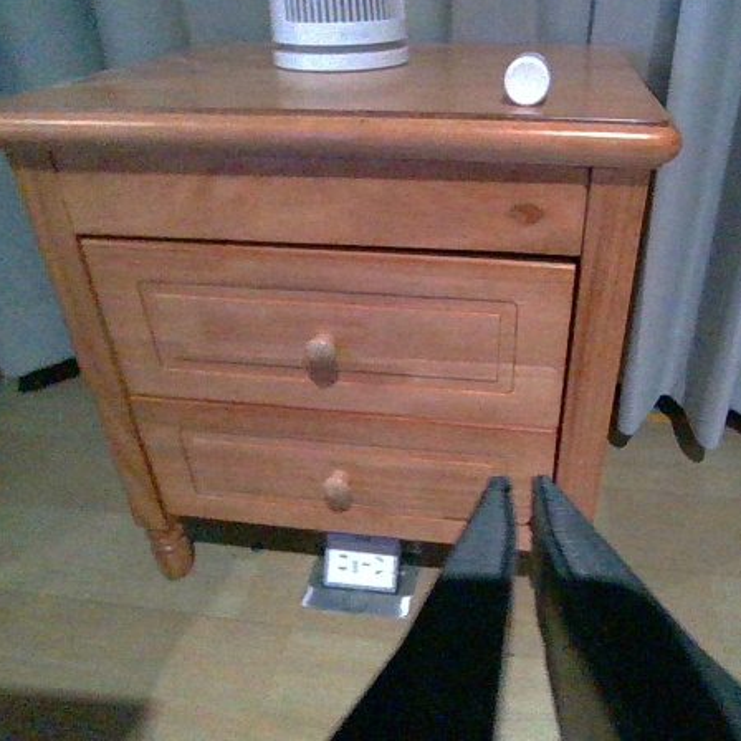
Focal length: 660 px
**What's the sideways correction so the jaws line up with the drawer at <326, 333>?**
Left by 11.9 cm.

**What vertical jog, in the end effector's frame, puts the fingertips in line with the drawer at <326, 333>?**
Down by 18.4 cm.

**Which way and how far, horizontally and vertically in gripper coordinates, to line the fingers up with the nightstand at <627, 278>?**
Right by 10.9 cm, then down by 12.1 cm.

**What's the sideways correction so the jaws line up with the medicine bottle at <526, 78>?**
Right by 3.4 cm.

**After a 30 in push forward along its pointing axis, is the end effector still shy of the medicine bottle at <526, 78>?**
No.

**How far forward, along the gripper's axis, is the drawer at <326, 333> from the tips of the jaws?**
39.2 cm.

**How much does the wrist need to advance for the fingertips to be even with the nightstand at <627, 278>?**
35.9 cm.

